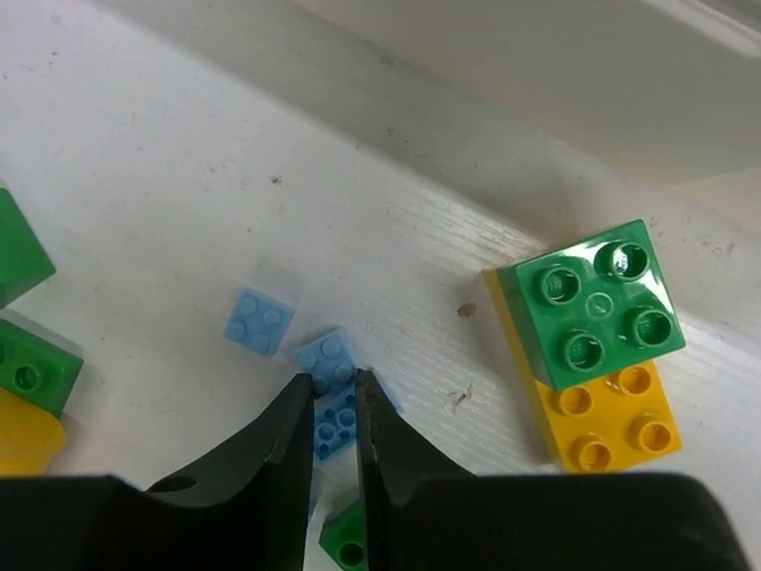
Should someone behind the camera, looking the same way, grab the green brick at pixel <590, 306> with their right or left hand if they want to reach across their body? Left
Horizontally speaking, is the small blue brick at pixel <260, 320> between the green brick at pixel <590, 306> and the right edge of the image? No
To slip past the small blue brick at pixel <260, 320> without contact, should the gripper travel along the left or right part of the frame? Right
